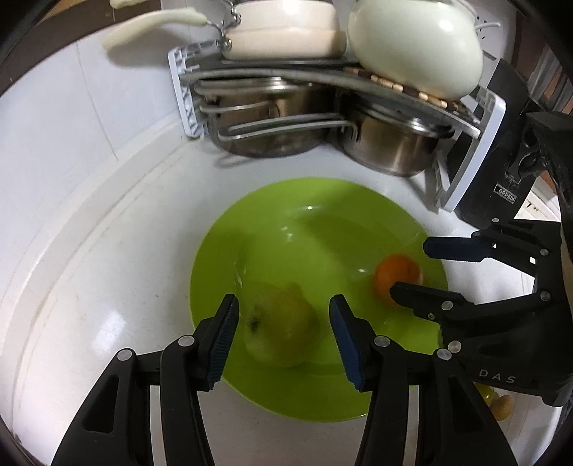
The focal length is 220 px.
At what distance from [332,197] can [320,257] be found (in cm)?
6.9

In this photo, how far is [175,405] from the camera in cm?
4.3

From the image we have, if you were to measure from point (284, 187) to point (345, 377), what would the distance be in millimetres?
185

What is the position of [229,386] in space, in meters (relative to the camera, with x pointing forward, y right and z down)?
(0.135, -0.041, 0.106)

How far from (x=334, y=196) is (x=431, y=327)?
0.521 ft

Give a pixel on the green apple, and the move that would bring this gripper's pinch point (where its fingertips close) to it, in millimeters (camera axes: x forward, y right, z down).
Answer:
[281, 328], offset (-13, -1, 13)

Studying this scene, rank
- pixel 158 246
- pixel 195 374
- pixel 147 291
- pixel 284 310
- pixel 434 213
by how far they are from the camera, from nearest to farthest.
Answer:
1. pixel 195 374
2. pixel 284 310
3. pixel 147 291
4. pixel 158 246
5. pixel 434 213

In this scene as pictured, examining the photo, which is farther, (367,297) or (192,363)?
(367,297)

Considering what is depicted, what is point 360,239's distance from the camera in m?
0.205

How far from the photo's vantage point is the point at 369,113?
0.715 feet

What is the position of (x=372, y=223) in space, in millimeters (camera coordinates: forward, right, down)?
(209, 89, -20)

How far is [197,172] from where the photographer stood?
278 mm

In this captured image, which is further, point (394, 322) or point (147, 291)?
point (147, 291)

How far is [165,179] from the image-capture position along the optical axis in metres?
0.275

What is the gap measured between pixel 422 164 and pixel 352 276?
21.2 centimetres

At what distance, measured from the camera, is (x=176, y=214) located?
0.234m

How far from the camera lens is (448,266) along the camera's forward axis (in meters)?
0.190

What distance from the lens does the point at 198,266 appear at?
0.171 m
